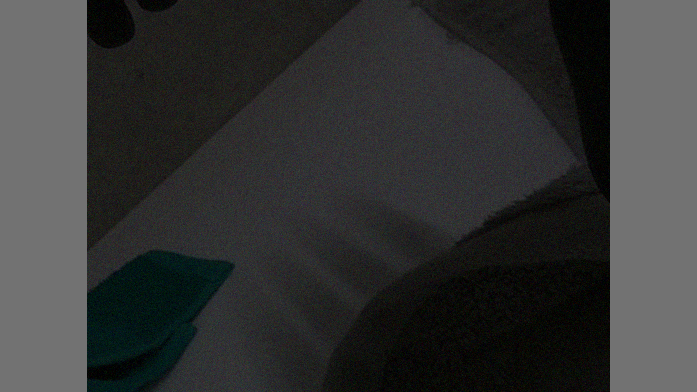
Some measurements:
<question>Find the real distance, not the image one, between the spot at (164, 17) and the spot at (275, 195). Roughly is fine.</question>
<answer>Around 30 centimeters</answer>
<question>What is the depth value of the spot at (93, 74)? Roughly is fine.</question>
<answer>Around 55 centimeters</answer>
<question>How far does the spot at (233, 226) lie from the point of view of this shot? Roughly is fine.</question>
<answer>Around 39 centimeters</answer>
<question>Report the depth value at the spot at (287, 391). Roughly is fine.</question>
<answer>Around 23 centimeters</answer>
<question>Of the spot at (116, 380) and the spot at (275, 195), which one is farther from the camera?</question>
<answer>The spot at (275, 195)</answer>
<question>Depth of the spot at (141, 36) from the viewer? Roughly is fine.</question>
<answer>Around 56 centimeters</answer>
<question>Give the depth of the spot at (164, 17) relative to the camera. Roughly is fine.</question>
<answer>Around 57 centimeters</answer>
